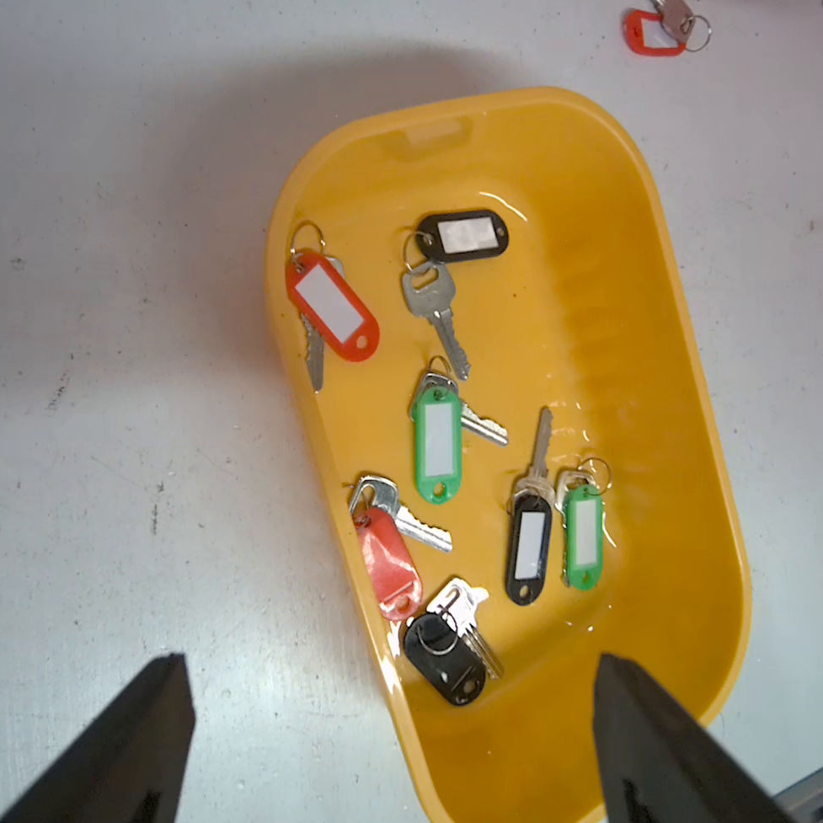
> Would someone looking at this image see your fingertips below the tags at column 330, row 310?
Yes.
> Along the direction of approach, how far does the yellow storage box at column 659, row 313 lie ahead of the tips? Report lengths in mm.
160 mm.
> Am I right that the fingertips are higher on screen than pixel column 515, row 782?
Yes.
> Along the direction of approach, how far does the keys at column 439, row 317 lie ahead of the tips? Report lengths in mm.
175 mm.
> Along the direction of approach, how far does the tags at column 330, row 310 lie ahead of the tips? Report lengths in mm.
157 mm.
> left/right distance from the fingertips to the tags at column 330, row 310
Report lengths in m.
Roughly 0.023 m left.
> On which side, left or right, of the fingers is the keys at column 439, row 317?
I'd say right.
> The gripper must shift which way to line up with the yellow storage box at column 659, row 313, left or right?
Right for the yellow storage box at column 659, row 313.
